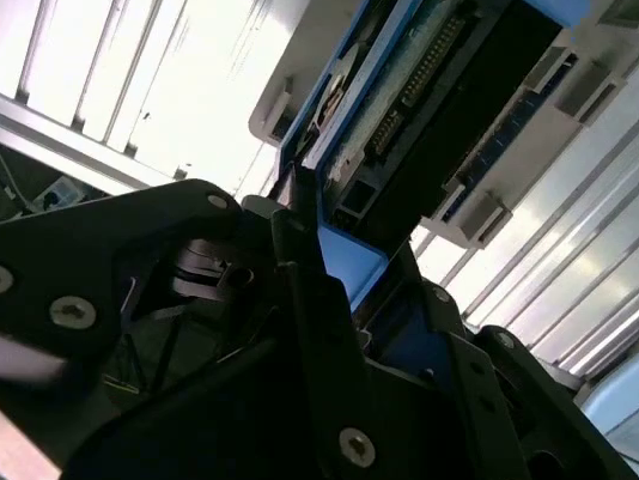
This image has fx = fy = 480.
What is the distance between the camera and pixel x=86, y=259, in metres?
Answer:
0.075 m.
How much distance lies between pixel x=44, y=218 and pixel x=344, y=324, point to point, in metres?
Answer:
0.054 m.
Checking: how far is pixel x=164, y=162 from my camera right now, in metres?
Answer:
0.357 m.
Where along the depth axis is pixel x=417, y=54, counting from the camera, in metres?
Answer:
0.113 m.
What's the z-distance of pixel x=71, y=67 from the camera, in metres?
Answer:
0.321 m.
Of pixel x=44, y=218 and pixel x=476, y=280, which is a longer way from the camera?
Answer:
Pixel x=476, y=280.
At what distance from the camera does pixel x=344, y=324 appear, in metres?
Answer:
0.085 m.
how far between pixel x=71, y=67 and pixel x=417, y=54
Measure in metres.
Answer:
0.293 m.
